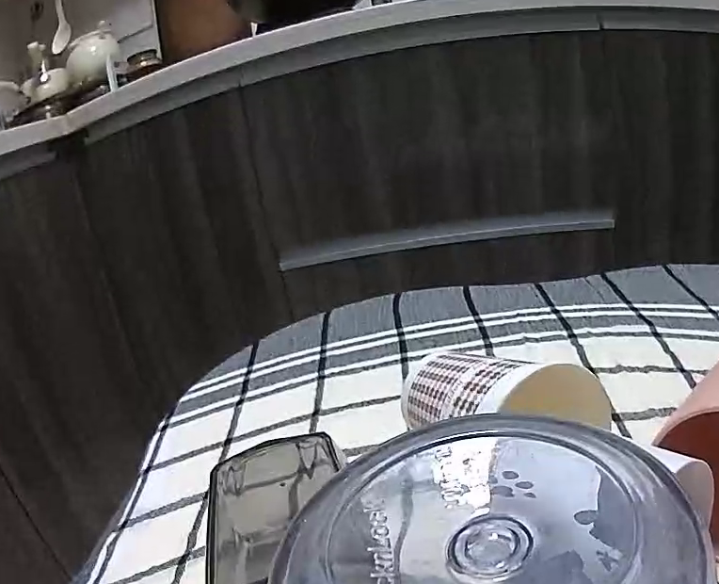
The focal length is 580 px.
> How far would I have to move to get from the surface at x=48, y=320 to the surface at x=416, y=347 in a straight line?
~80.0 centimeters
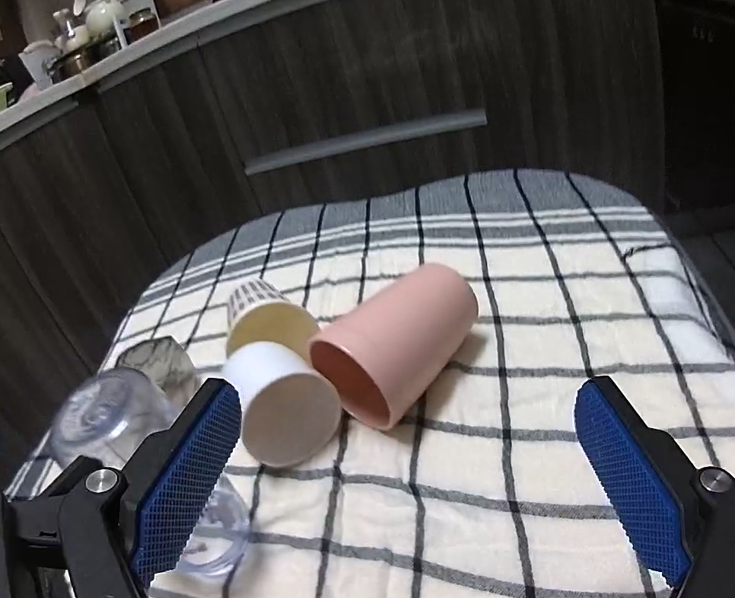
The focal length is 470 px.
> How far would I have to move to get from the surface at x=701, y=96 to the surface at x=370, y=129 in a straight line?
~69.2 centimeters
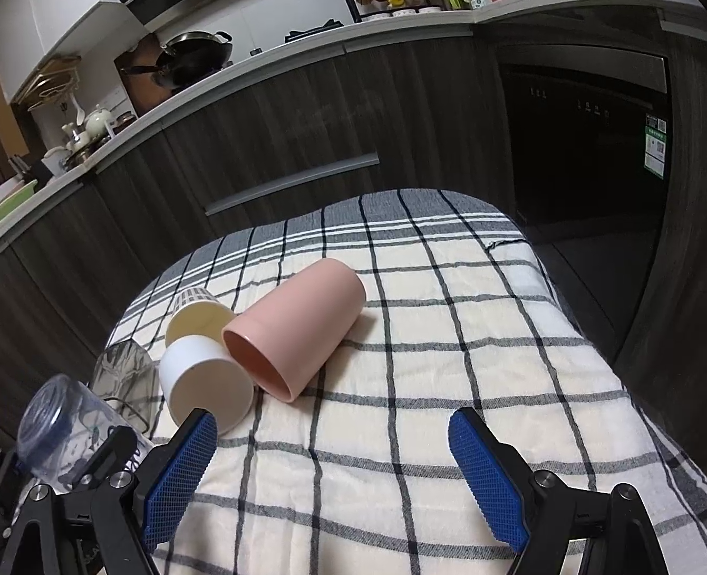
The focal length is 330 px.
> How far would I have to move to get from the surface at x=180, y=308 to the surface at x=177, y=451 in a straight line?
~21.0 centimeters
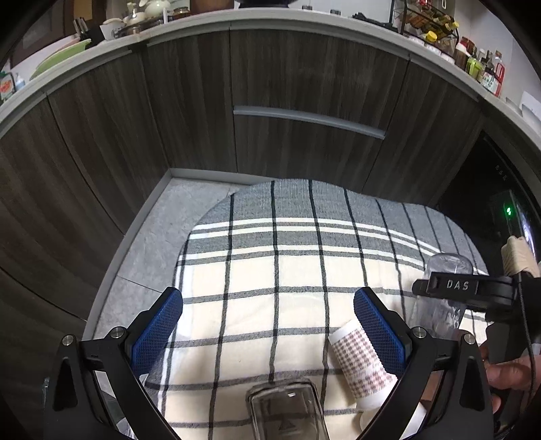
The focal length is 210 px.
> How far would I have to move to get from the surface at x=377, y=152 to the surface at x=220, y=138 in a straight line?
~65.5 centimeters
